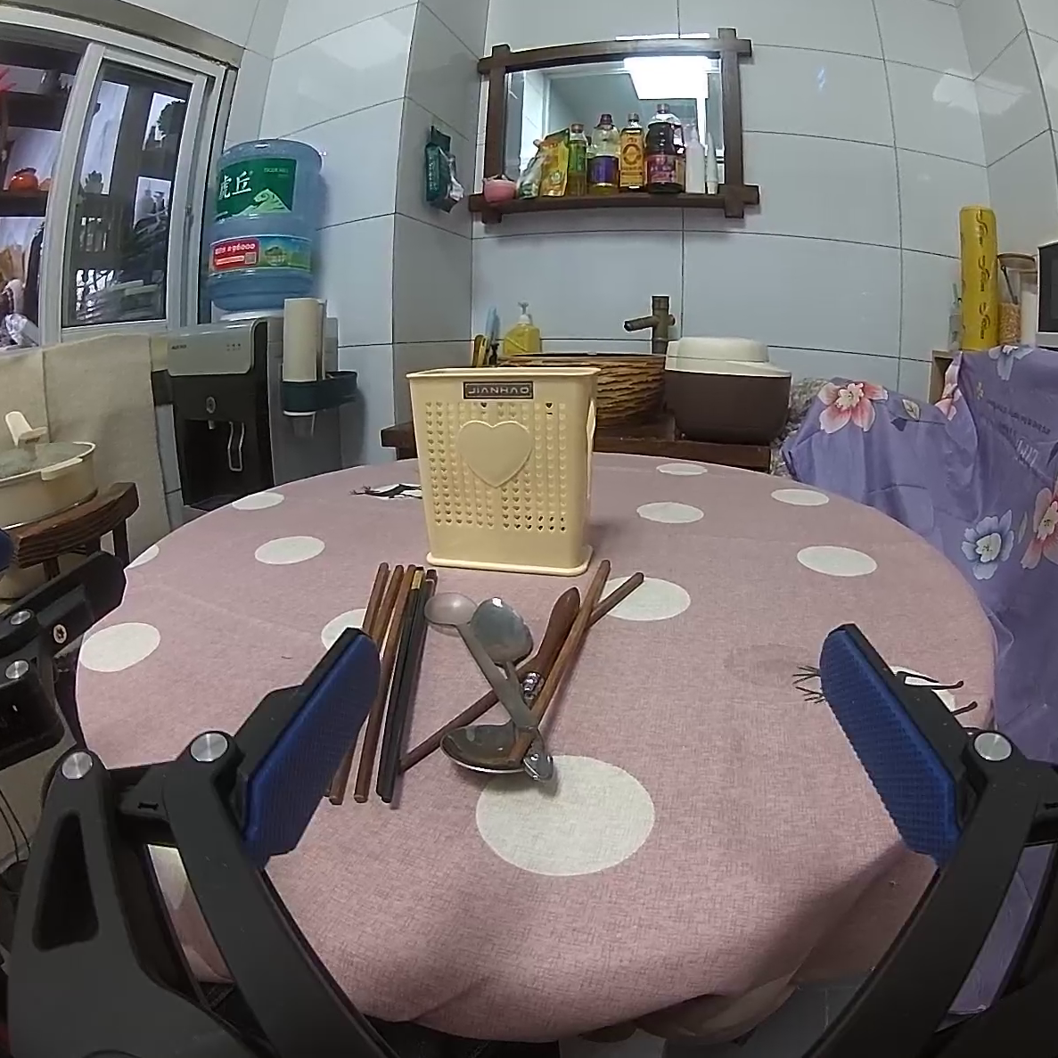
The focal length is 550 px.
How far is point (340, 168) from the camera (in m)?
1.048
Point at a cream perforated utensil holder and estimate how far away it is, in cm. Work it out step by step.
Pixel: (503, 474)
Opposite edges: (420, 471), (590, 471)
Span in the image = 590 − 420 = 170 px
Real span ≈ 13.3 cm
Distance = focal length × real span / span in the image = 550 × 13.3 / 170 = 43.0 cm
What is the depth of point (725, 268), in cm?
132.0
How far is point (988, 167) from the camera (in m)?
1.056
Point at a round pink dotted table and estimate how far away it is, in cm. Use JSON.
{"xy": [732, 836], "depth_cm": 17.3}
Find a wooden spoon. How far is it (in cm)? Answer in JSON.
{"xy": [559, 627], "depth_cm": 31.2}
